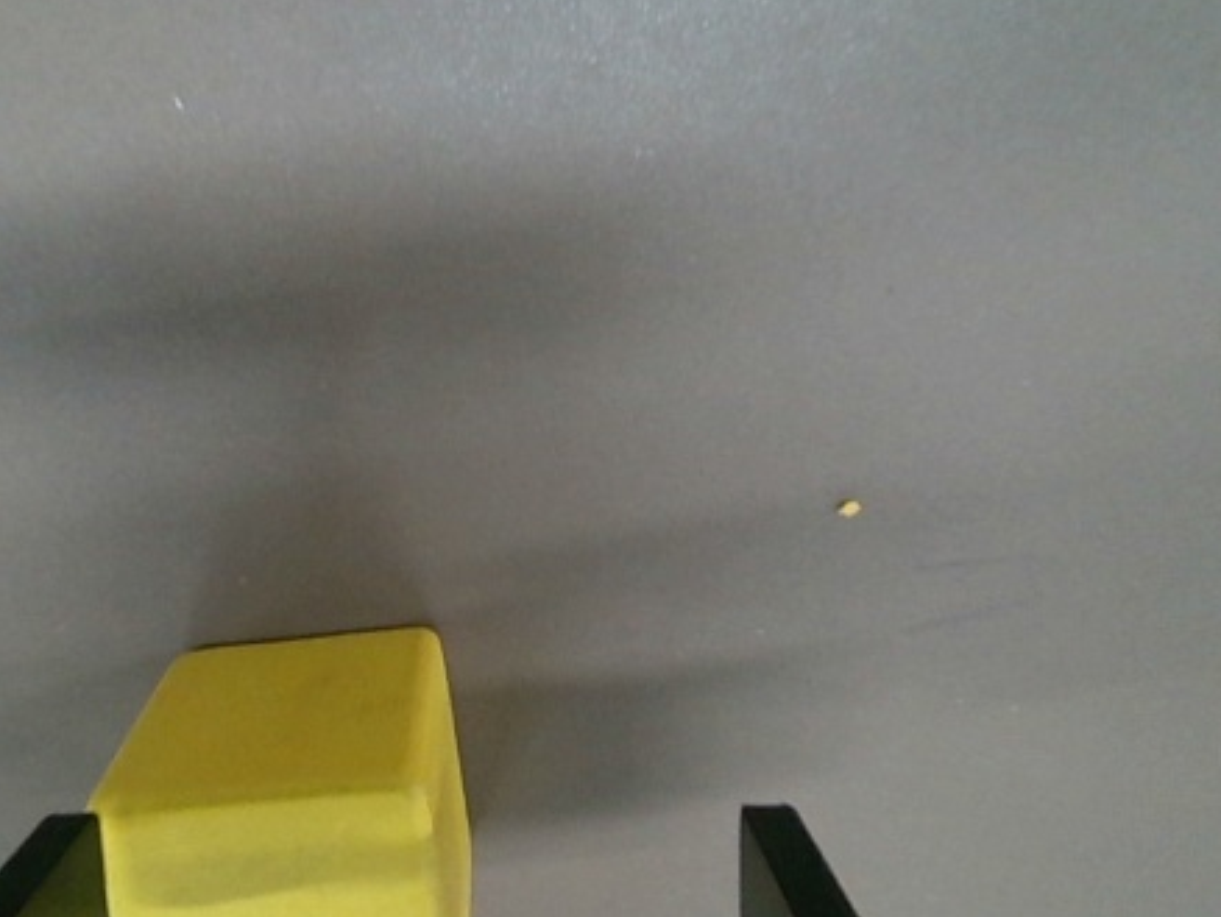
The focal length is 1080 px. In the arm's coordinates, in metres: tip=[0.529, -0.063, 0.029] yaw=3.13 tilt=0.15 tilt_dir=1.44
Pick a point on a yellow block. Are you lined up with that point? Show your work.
Yellow block: at (308, 851)
Spot straight below the gripper: (423, 829)
Offset right in the picture: about -0.016 m
Offset up in the picture: about 0.005 m (measured in the arm's xy plane; from this camera angle, the point appears below the landing spot)
Picture right, in the arm's axes = (cos(yaw), sin(yaw)) = (cos(3.13), sin(3.13)) = (-1.000, 0.012)
Picture up, in the arm's axes = (-sin(yaw), cos(yaw)) = (-0.012, -1.000)
Move = offset right * picture right + offset up * picture up = -0.016 * (-1.000, 0.012) + 0.005 * (-0.012, -1.000) = (0.016, -0.005) m
New position = tip + move = (0.529, -0.063) + (0.016, -0.005) = (0.545, -0.068) m
Length of the move = sqrt(0.016^2 + (-0.005)^2) = 0.017 m
Lined up (within 0.02 m)? 0.017 < 0.02, so yes
